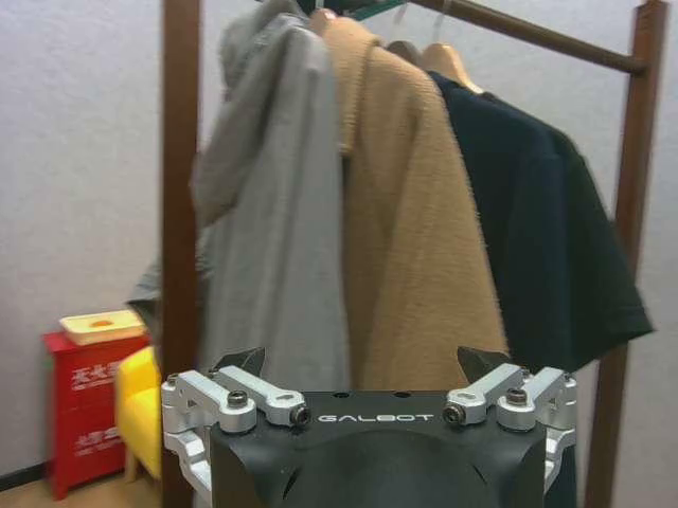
What's the camera's distance to the spot at (166, 364)? Give it in millimetres. -> 327 millimeters.
What's the range from the camera to the spot at (191, 306)? Give it in millimetres. -> 326 millimeters.
Say whether the spot at (179, 297) is located less than 400 millimeters from the camera that shot this. -> Yes.
In the actual world, the spot at (191, 306) is how far from the spot at (166, 364)? Give it in millimetres. -> 50 millimeters.
